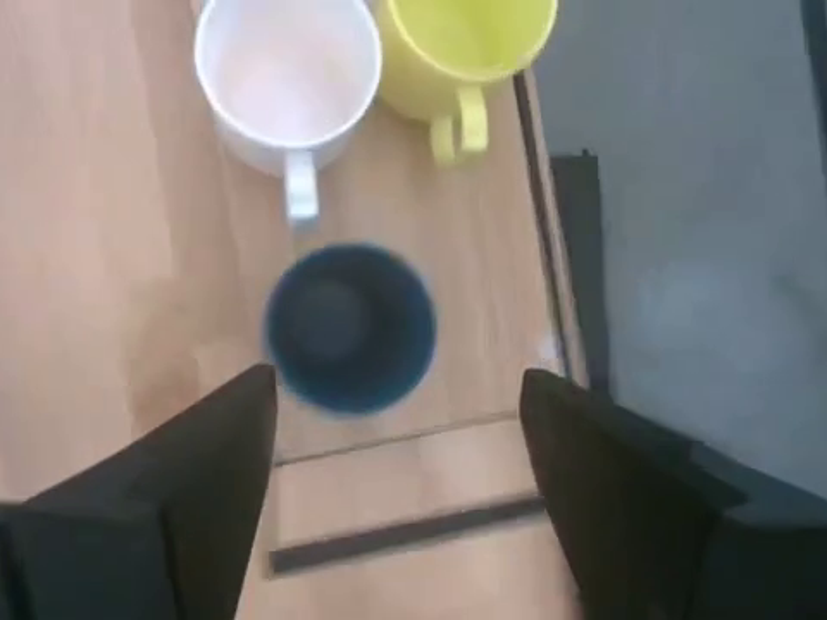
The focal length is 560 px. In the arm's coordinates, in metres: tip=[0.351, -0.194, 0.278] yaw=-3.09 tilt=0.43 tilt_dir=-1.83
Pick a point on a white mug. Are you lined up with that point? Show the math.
White mug: at (288, 52)
Spot straight below the gripper: (308, 352)
Offset right in the image ≈ -0.018 m
Offset up in the image ≈ 0.147 m
Image right, in the arm's axes = (cos(yaw), sin(yaw)) = (cos(-3.09), sin(-3.09)) = (-0.999, -0.052)
Image up, in the arm's axes = (-sin(yaw), cos(yaw)) = (0.052, -0.999)
Move = offset right · image right + offset up · image up = -0.018 · (-0.999, -0.052) + 0.147 · (0.052, -0.999) = (0.026, -0.146) m
Target = tip + move = (0.351, -0.194) + (0.026, -0.146) = (0.377, -0.340) m
Distance to move = √(0.026² + (-0.146)²) = 0.148 m
Lined up (within 0.02 m)? 0.148 ≥ 0.02, so no
